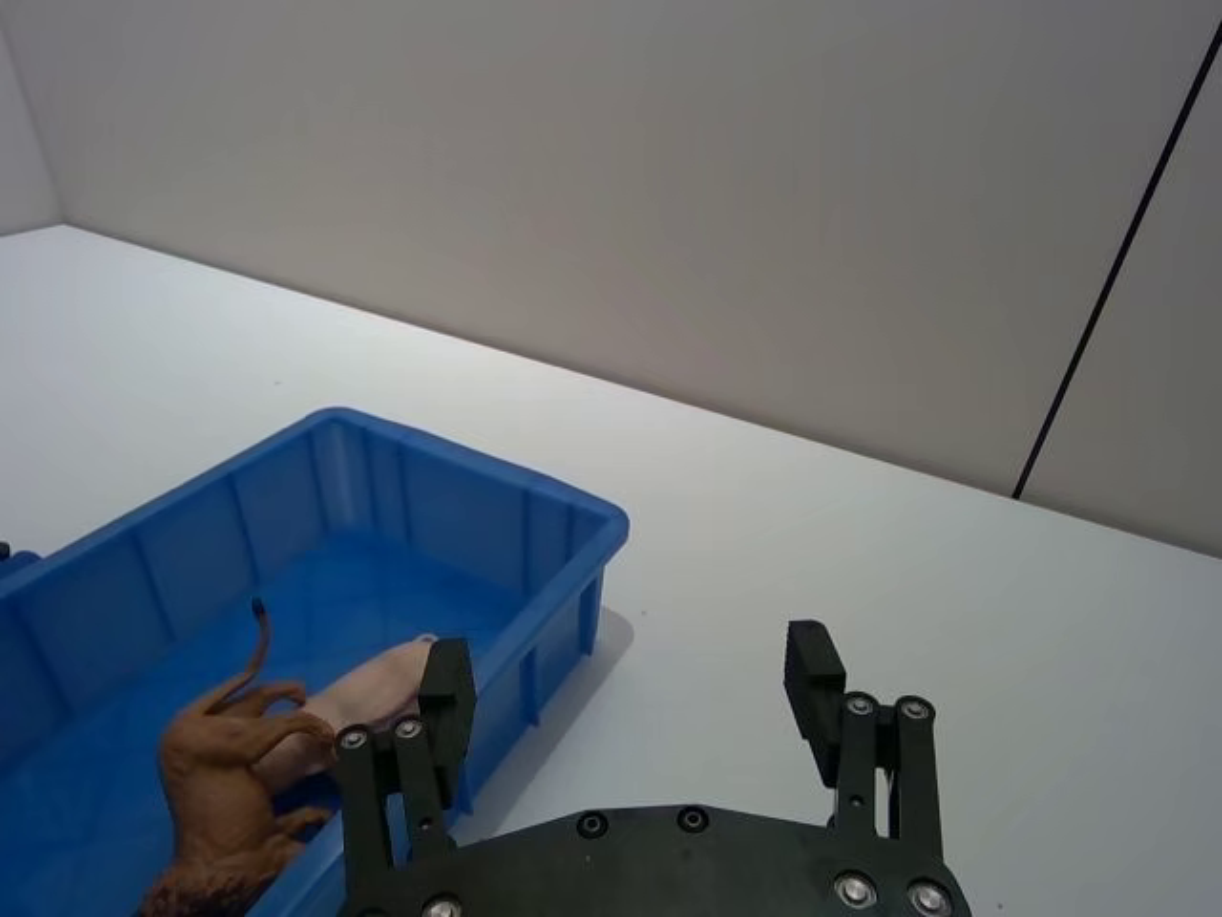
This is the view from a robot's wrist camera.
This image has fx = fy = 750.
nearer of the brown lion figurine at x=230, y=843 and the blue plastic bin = brown lion figurine
